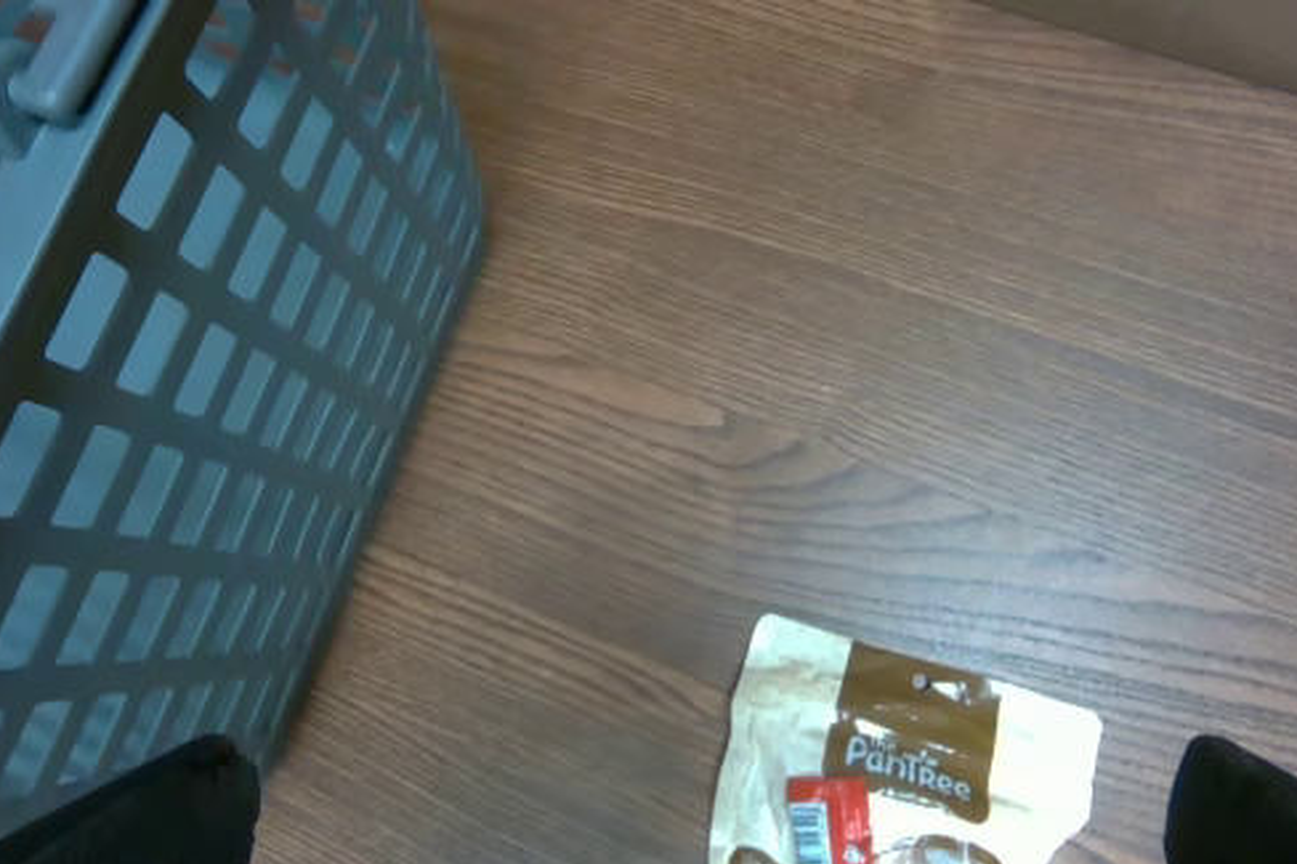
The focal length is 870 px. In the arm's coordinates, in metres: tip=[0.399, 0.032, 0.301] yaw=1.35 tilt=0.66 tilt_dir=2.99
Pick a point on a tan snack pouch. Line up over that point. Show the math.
Tan snack pouch: at (910, 769)
Where the gripper would land: (729, 692)
Error right in the image: about 0.076 m
Error up in the image: about -0.030 m
Image right, in the arm's axes = (cos(yaw), sin(yaw)) = (cos(1.35), sin(1.35)) = (0.219, 0.976)
Image up, in the arm's axes = (-sin(yaw), cos(yaw)) = (-0.976, 0.219)
Move = error right * image right + error up * image up = 0.076 * (0.219, 0.976) + (-0.030) * (-0.976, 0.219) = (0.046, 0.068) m
Target = tip + move = (0.399, 0.032) + (0.046, 0.068) = (0.445, 0.100) m
Length of the move = sqrt(0.046^2 + 0.068^2) = 0.082 m
Already lined up (within 0.02 m)? 0.082 >= 0.02, so no
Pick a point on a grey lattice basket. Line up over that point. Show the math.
Grey lattice basket: at (123, 450)
Where the gripper would land: (729, 692)
Error right in the image: about -0.151 m
Error up in the image: about 0.064 m
Image right, in the arm's axes = (cos(yaw), sin(yaw)) = (cos(1.35), sin(1.35)) = (0.219, 0.976)
Image up, in the arm's axes = (-sin(yaw), cos(yaw)) = (-0.976, 0.219)
Move = error right * image right + error up * image up = -0.151 * (0.219, 0.976) + 0.064 * (-0.976, 0.219) = (-0.096, -0.133) m
Target = tip + move = (0.399, 0.032) + (-0.096, -0.133) = (0.303, -0.101) m
Length of the move = sqrt((-0.096)^2 + (-0.133)^2) = 0.164 m
Already lined up (within 0.02 m)? 0.164 >= 0.02, so no
